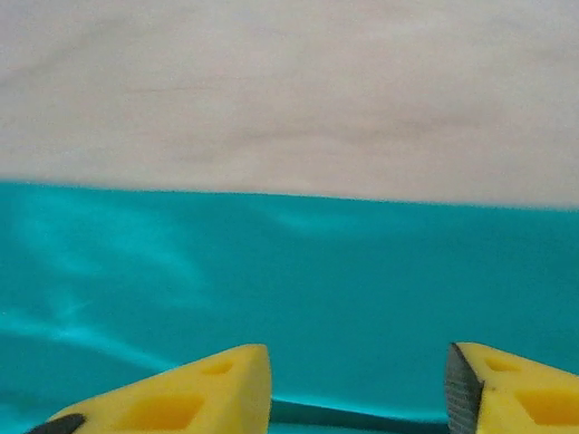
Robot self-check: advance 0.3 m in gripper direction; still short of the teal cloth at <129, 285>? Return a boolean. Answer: False
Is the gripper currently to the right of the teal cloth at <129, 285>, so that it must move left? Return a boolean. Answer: True
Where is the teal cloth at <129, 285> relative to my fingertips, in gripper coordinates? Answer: Left 0.128 m / down 0.079 m / forward 0.133 m
